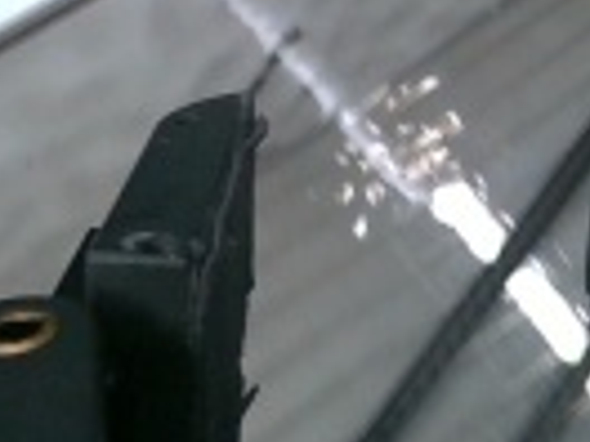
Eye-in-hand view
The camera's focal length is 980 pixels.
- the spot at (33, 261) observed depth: 8 inches
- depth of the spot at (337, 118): 8 inches
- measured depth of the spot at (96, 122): 7 inches
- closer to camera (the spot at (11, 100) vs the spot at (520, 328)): the spot at (11, 100)
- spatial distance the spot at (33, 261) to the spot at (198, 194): 5 inches
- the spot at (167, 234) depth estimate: 3 inches
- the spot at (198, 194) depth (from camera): 3 inches
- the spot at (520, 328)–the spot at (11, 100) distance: 4 inches
